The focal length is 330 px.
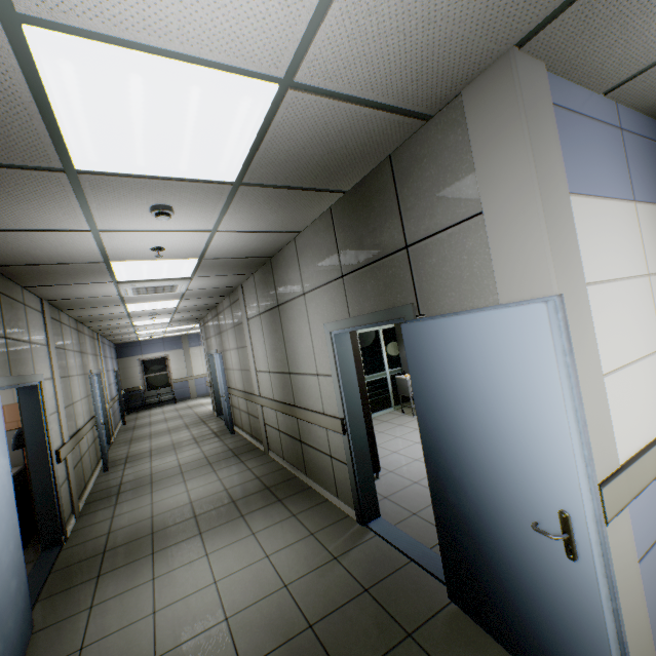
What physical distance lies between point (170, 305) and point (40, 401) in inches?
136

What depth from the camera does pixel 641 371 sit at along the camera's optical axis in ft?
6.52

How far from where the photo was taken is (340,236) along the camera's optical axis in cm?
316

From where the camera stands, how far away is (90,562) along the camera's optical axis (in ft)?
12.1

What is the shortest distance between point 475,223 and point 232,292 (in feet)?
19.3

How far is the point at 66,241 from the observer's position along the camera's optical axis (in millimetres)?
2973

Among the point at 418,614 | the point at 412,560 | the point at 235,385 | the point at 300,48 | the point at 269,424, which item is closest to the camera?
the point at 300,48

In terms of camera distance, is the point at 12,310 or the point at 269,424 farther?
the point at 269,424

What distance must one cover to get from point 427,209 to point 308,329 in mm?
2208

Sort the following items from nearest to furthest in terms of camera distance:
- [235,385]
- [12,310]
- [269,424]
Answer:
[12,310] → [269,424] → [235,385]

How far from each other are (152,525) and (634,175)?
6.05 m

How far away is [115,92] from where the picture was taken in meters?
1.47

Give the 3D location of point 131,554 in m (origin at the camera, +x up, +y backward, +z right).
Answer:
(-2.55, -3.69, -2.20)

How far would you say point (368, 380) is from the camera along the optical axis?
767cm

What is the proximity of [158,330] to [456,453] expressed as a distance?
12.4m

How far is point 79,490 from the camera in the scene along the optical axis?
5.34m

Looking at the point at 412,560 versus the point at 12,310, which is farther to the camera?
the point at 12,310

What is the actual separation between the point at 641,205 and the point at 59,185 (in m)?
3.86

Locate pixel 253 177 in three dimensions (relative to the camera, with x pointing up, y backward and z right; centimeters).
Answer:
(110, -240, -55)

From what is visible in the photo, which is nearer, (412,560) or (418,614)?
(418,614)

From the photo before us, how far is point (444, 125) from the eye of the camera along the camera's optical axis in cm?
200

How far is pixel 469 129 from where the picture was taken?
1.83 metres

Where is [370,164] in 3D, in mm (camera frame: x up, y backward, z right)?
(1246, -2505, 321)
